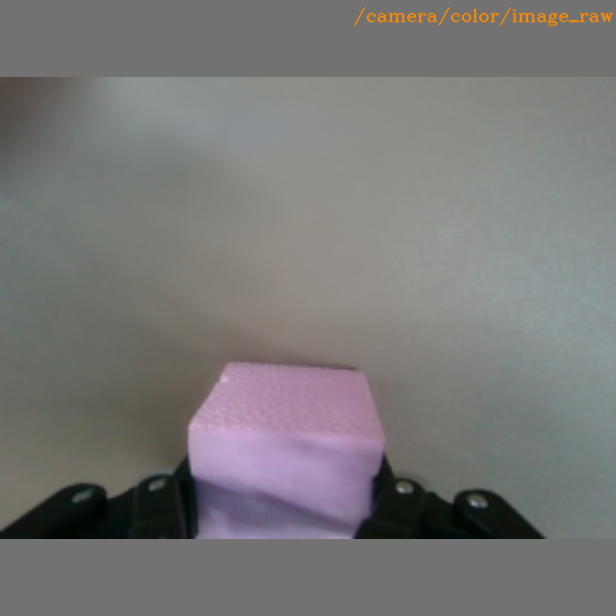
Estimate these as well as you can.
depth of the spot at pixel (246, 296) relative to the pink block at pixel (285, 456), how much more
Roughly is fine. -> 2 inches
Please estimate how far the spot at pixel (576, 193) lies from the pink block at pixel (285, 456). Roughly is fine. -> 6 inches
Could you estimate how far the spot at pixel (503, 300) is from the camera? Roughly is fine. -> 7 inches
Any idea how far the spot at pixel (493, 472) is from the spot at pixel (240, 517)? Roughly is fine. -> 5 inches
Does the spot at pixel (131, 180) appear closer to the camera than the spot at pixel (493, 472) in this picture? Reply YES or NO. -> YES
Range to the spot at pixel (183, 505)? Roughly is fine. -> 4 inches
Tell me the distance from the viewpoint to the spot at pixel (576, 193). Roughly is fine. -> 6 inches
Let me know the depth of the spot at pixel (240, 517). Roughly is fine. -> 5 inches
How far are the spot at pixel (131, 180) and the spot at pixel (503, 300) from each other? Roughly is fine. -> 6 inches
